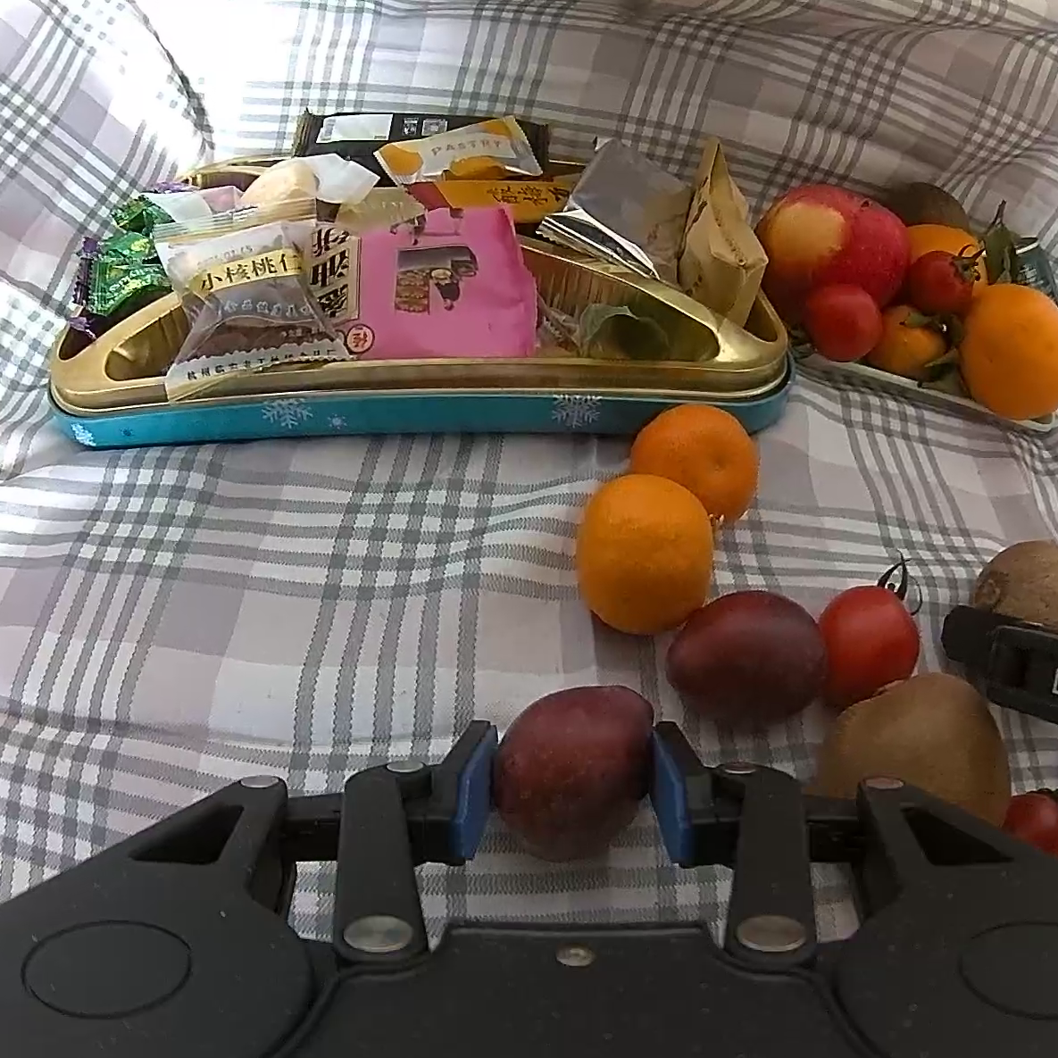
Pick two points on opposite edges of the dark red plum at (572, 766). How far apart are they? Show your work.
Actual size ≈ 3.8 cm
Endpoints: (568, 859), (576, 688)
Size in pixels = √((576 - 568)² + (859 - 688)²) = 171 px
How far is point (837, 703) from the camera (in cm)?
18.4
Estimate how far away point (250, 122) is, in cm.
28.1
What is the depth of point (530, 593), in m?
0.195
